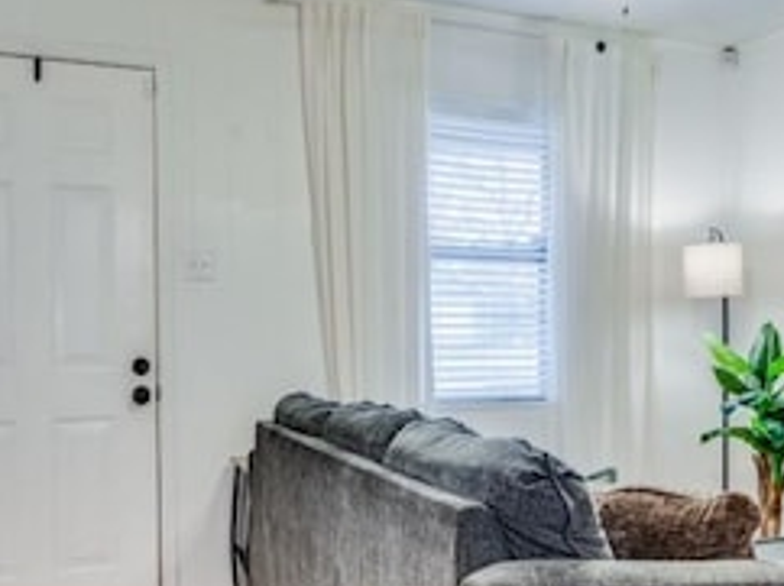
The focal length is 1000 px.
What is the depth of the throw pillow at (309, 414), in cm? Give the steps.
Opposite edges: (275, 404), (329, 421)
Actual size ≈ 17.3 cm
Size in the image = sqrt((329 - 275)^2 + (421 - 404)^2) = 57 px
Depth = focal length * actual size / size in the image = 1000 * 17.3 / 57 = 303.5 cm
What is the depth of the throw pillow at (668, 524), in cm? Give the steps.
Opposite edges: (600, 523), (759, 523)
Actual size ≈ 32.5 cm
Size in the image = 759 - 600 = 159 px
Depth = focal length * actual size / size in the image = 1000 * 32.5 / 159 = 204.4 cm
